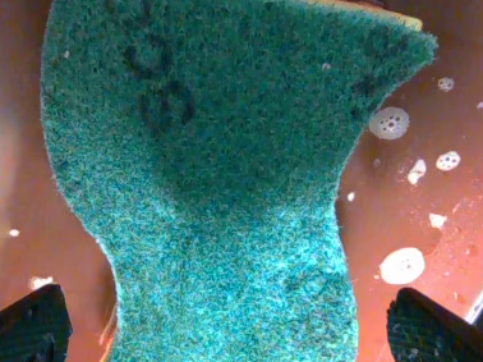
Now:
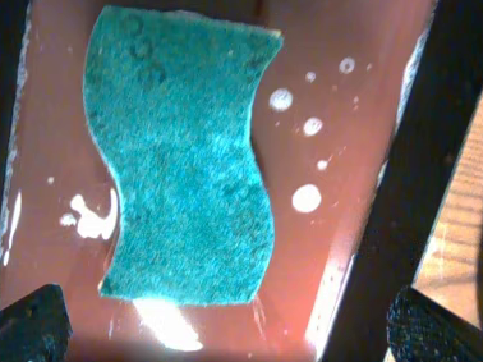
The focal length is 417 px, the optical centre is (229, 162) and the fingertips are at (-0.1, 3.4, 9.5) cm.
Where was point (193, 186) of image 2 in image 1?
[234, 287]
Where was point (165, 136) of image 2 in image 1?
[190, 213]
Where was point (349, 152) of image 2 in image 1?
out of view
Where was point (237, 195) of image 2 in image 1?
[304, 290]
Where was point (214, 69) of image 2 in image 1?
[289, 98]
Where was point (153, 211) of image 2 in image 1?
[168, 318]
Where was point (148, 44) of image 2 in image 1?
[162, 45]
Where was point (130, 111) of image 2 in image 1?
[128, 167]
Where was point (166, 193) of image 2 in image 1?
[190, 298]
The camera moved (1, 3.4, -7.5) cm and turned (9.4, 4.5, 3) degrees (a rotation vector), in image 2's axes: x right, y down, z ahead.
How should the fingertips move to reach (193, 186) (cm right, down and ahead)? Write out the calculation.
In image 1: (234, 287)
Lens distortion: small
With the camera's turn undone = (234, 287) rotated by (-9.4, -4.5, -3) degrees = (209, 367)
Shift in y = 367 - 186 = 181 px
Pixels from centre = 367 - 162 = 205 px
Depth = (focal length * move down - pixels from centre * move ahead) / shift = (417 * 3.4 - 205 * (-7.5)) / 181 = (1417.8 - (-1537.5)) / 181 = 2955.3 / 181 = 16.3 cm
Right of the camera = (x - centre x) * depth / focal length = (193 - 229) * 16.3 / 417 = -1.4 cm
Down from the camera = (y - centre y) * depth / focal length = (186 - 162) * 16.3 / 417 = 0.9 cm
From the fingertips = (right, down, depth) - fingertips = (-1.4, 0.9, 16.3) - (-0.1, 3.4, 9.5) = (-1.3, -2.5, 6.8) cm
Would the fingertips close on that exact spot? no
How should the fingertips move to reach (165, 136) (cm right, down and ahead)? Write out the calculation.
In image 1: (190, 213)
Lens distortion: small
With the camera's turn undone = (190, 213) rotated by (-9.4, -4.5, -3) degrees = (159, 288)
Shift in y = 288 - 136 = 152 px
Pixels from centre = 288 - 162 = 126 px
Depth = (focal length * move down - pixels from centre * move ahead) / shift = (417 * 3.4 - 126 * (-7.5)) / 152 = (1417.8 - (-945)) / 152 = 2362.8 / 152 = 15.5 cm
Right of the camera = (x - centre x) * depth / focal length = (165 - 229) * 15.5 / 417 = -2.4 cm
Down from the camera = (y - centre y) * depth / focal length = (136 - 162) * 15.5 / 417 = -1.0 cm
From the fingertips = (right, down, depth) - fingertips = (-2.4, -1.0, 15.5) - (-0.1, 3.4, 9.5) = (-2.3, -4.4, 6.0) cm
Would the fingertips close on that exact spot? no
